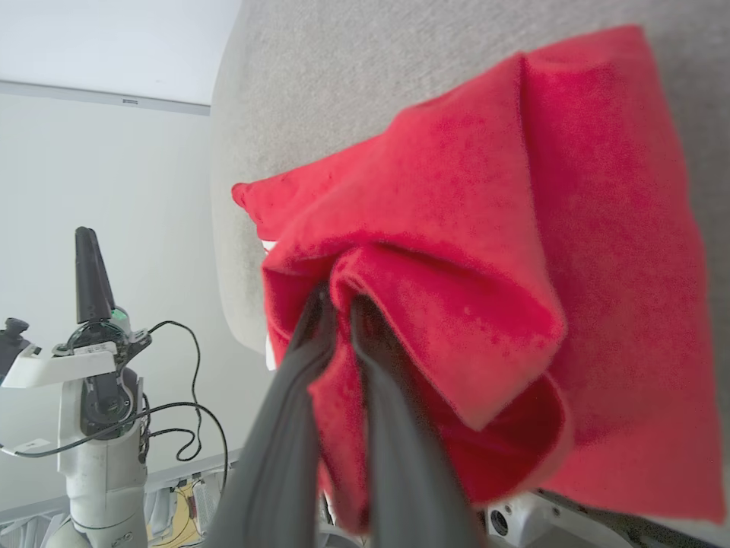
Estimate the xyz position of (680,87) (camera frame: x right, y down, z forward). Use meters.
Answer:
(0.090, -0.053, 0.106)

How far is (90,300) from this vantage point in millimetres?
326

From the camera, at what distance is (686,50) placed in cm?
10.4

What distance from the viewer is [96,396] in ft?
1.09

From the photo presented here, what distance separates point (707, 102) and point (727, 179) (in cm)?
2.2

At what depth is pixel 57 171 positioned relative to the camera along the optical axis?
2.516ft

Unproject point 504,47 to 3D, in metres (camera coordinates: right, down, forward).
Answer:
(0.054, -0.087, 0.143)

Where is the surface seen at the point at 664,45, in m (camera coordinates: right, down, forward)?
(0.087, -0.066, 0.107)

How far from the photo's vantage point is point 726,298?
10.7 cm

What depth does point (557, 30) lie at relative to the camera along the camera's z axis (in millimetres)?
129

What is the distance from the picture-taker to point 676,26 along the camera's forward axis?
0.10 metres

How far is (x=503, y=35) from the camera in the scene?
14.3 cm

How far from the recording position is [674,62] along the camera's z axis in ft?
0.35
